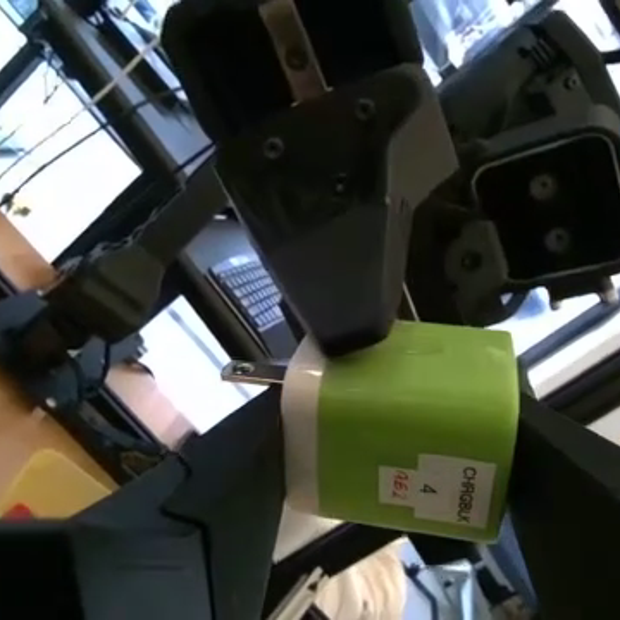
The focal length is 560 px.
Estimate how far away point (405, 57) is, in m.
0.15
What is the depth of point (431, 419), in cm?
9.2
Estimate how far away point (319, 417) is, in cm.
9.7
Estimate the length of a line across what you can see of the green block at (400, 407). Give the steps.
Physical size ≈ 3.9 cm
Opposite edges: (386, 528), (410, 321)
Apparent size = √((410 - 386)² + (528 - 321)²) = 208 px
